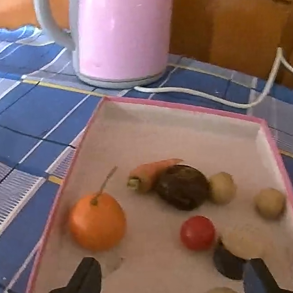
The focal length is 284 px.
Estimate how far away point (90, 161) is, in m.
0.25
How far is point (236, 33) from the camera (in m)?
0.44
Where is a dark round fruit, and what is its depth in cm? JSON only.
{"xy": [183, 187], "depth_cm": 22.0}
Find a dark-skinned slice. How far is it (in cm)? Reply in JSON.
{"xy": [238, 251], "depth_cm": 17.8}
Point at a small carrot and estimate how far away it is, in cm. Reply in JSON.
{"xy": [151, 173], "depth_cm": 22.9}
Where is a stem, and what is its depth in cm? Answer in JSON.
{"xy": [95, 200], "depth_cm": 18.0}
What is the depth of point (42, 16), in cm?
28.2
